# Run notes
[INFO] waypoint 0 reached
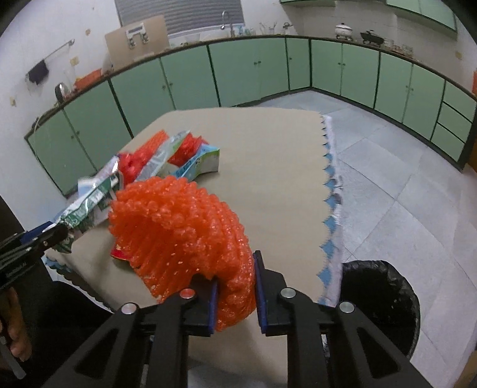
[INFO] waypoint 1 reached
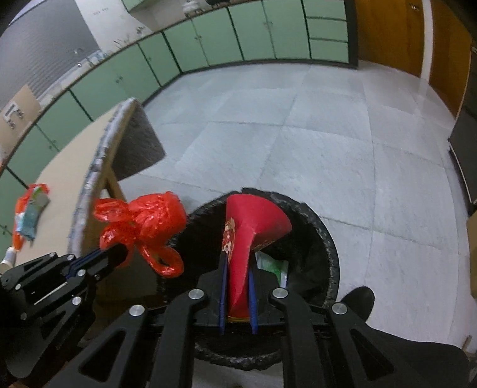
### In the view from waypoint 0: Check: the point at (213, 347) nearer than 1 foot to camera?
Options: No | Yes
Yes

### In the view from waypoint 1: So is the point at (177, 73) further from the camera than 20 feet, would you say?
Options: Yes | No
No

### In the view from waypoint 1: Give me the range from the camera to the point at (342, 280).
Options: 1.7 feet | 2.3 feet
1.7 feet

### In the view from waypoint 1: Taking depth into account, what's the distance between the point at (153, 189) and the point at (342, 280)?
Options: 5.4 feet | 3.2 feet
3.2 feet

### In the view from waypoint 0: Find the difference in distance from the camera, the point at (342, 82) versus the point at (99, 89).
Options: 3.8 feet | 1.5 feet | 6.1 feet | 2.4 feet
2.4 feet

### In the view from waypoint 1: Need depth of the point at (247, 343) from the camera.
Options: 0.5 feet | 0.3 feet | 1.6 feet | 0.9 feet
0.9 feet

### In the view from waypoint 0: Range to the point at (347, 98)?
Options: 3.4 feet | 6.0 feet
6.0 feet

